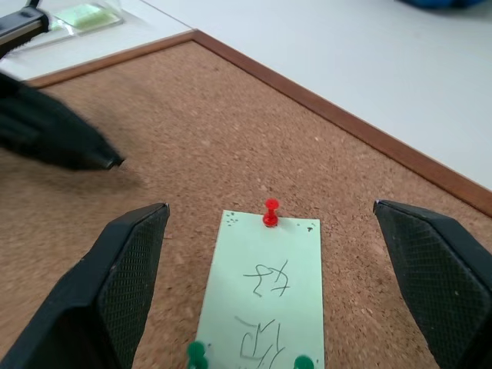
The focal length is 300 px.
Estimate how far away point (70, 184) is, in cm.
17.4
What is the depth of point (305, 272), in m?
0.14
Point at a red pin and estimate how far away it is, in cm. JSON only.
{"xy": [271, 214], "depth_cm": 15.0}
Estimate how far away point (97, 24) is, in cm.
35.7
